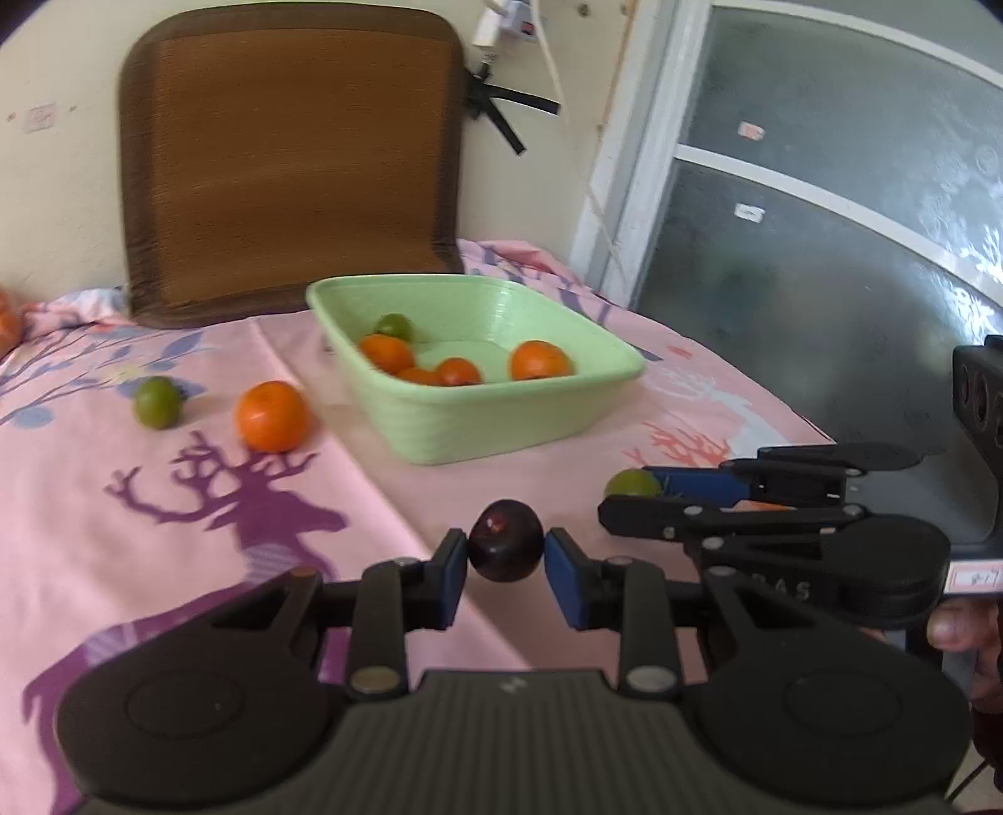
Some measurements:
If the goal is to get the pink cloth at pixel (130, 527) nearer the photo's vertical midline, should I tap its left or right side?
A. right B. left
B
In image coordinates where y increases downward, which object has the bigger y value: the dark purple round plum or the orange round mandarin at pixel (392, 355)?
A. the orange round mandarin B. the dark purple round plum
B
